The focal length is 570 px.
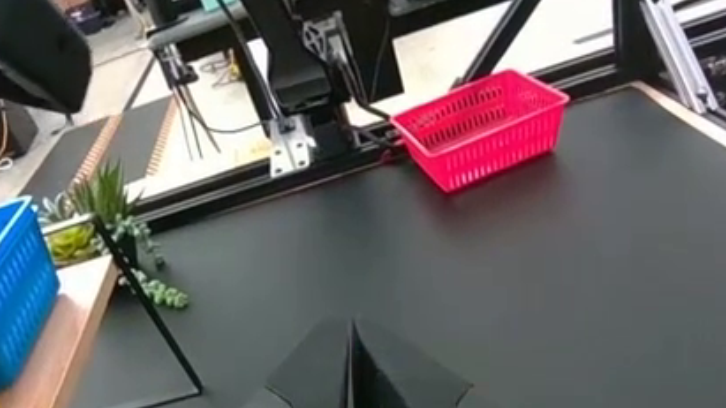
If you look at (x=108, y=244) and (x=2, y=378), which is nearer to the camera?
(x=2, y=378)

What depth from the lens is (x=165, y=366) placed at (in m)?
0.493

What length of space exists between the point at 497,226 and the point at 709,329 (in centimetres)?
19.0

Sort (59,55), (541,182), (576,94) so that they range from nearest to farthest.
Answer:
1. (59,55)
2. (541,182)
3. (576,94)

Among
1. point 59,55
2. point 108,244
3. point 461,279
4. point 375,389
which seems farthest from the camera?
point 461,279

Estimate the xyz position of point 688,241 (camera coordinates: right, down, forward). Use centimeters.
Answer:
(24.9, 3.0, 47.2)

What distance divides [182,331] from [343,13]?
27.72 inches

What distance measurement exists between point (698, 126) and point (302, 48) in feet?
1.302

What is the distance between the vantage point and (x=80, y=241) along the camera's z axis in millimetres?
590

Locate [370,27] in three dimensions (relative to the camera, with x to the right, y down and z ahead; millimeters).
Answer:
(8, -319, 1065)

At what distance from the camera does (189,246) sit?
659 millimetres

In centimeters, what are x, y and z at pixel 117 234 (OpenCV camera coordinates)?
(-27.2, 3.3, 60.5)

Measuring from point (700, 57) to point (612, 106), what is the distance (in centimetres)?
12.7

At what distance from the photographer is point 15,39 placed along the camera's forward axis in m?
0.150

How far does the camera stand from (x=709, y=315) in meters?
0.409

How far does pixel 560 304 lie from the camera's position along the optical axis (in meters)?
0.447

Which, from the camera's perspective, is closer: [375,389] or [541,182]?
[375,389]

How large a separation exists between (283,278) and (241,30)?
617mm

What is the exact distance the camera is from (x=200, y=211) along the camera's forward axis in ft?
2.342

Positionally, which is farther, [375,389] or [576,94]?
[576,94]

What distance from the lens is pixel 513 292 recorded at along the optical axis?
47.0cm

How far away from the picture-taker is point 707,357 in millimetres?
382

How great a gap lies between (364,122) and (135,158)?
8.810ft
